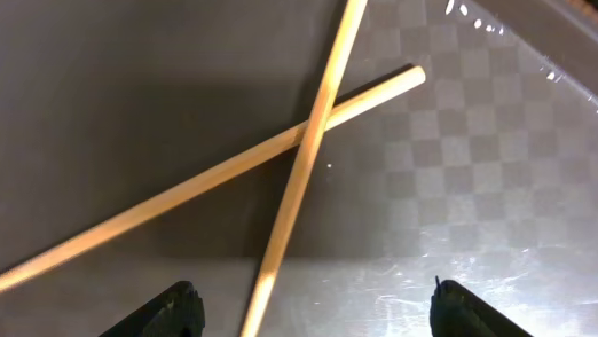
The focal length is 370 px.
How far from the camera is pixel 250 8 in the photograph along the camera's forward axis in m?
0.167

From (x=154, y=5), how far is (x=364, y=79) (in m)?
0.101

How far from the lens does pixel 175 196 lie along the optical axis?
0.539 ft

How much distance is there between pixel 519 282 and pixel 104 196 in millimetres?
183

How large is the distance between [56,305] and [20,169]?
6.3 cm

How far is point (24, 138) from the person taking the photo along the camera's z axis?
171 millimetres

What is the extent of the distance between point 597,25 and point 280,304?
0.582 feet

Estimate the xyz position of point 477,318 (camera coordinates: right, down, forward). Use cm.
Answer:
(3.5, 2.9, 7.1)

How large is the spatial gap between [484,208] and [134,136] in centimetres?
15.5

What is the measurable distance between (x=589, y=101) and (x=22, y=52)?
0.832ft

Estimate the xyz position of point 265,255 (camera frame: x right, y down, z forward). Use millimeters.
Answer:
(-14, 37, 160)

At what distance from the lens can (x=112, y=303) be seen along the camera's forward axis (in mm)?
164

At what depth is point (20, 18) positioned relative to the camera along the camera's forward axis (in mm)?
175

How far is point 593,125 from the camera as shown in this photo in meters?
0.153

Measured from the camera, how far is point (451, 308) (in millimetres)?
81

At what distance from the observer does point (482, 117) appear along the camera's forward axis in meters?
0.156

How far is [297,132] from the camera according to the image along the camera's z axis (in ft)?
0.531

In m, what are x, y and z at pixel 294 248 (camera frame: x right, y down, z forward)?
(-0.002, 0.034, 0.159)
